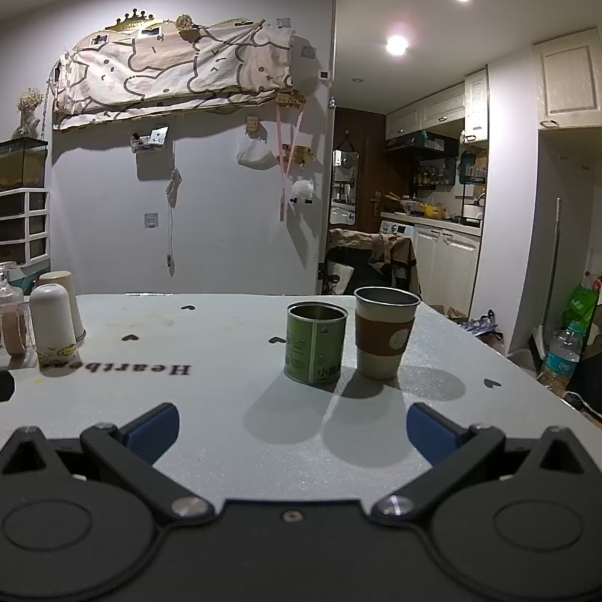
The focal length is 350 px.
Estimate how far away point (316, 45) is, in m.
1.079
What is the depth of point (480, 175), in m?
1.890
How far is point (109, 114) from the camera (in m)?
1.021
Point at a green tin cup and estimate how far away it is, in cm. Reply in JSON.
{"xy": [315, 328], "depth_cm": 39.2}
